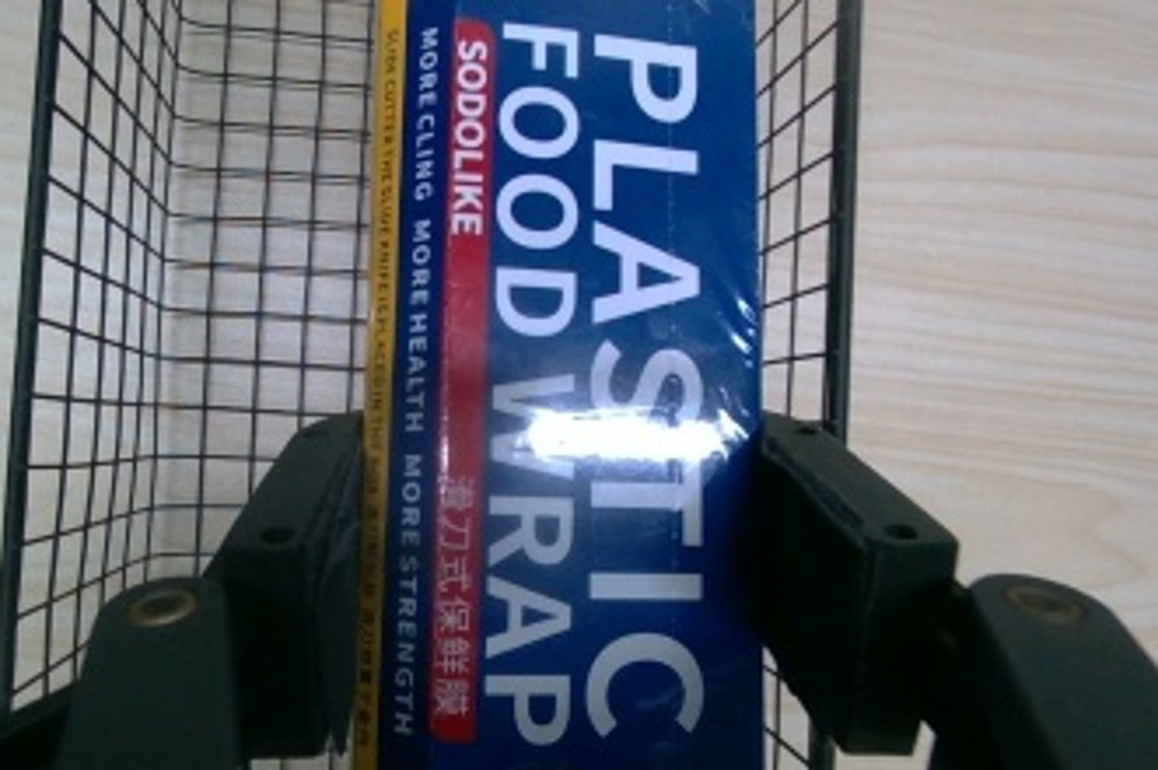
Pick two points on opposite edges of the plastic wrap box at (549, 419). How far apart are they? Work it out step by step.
Physical span ≈ 4.4 cm
Edges: (393, 419), (757, 419)
Span in the image = 757 - 393 = 364 px
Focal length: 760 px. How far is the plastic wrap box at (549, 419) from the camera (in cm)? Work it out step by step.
Distance = focal length * physical span / span in the image = 760 * 4.4 / 364 = 9.2 cm
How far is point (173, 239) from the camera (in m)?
0.205
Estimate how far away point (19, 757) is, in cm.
6.3
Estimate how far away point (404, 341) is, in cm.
8.9
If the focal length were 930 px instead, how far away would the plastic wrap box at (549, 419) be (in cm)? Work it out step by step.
Distance = focal length * physical span / span in the image = 930 * 4.4 / 364 = 11.2 cm
